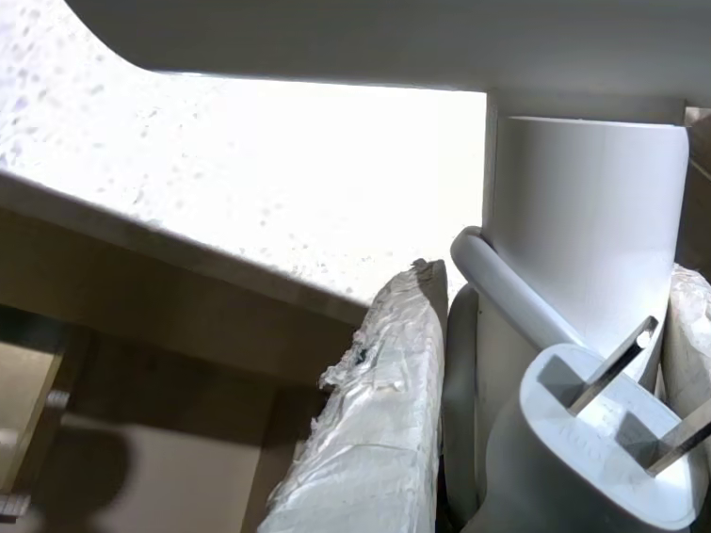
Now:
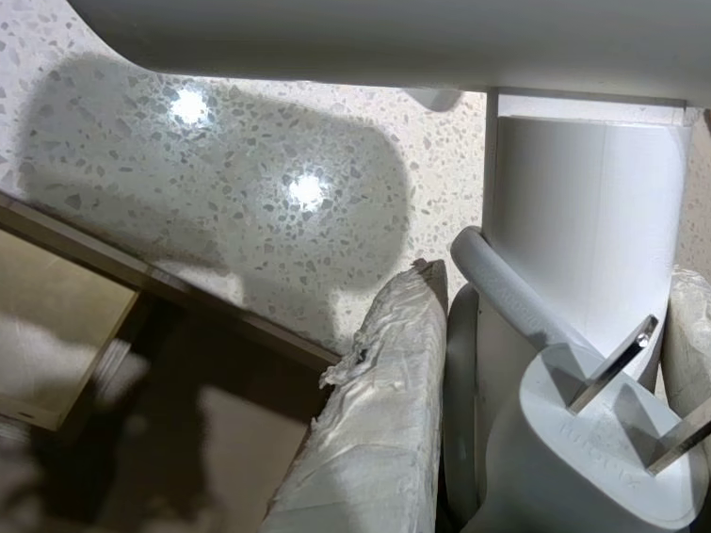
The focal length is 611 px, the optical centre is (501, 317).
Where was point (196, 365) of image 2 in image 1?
[137, 406]
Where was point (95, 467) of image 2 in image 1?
[52, 525]
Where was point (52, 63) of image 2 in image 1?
[20, 64]
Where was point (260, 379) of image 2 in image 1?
[205, 408]
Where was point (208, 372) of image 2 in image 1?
[151, 410]
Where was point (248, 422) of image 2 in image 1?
[201, 451]
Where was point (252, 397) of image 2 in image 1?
[201, 427]
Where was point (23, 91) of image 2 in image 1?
out of view
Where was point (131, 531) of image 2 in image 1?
out of view
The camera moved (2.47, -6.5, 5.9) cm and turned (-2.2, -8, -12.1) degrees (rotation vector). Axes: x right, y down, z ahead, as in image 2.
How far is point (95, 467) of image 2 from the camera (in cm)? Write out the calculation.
Same point in image 1: (52, 525)
Lens distortion: small
With the camera's turn undone = (52, 525) rotated by (2.2, 8, 12.1) degrees = (148, 402)
Parallax in y = 402 - 467 = -65 px
Pixels from centre = 402 - 317 = 85 px
Depth = (focal length * move down - pixels from centre * move ahead) / parallax = (611 * (-6.5) - 85 * 5.9) / (-65) = (-3971.5 - 501.5) / (-65) = -4473 / (-65) = 68.8 cm
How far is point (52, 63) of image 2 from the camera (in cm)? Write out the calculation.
Same point in image 1: (20, 64)
Lens distortion: too large to triangulate
Depth ~ 22.8 cm
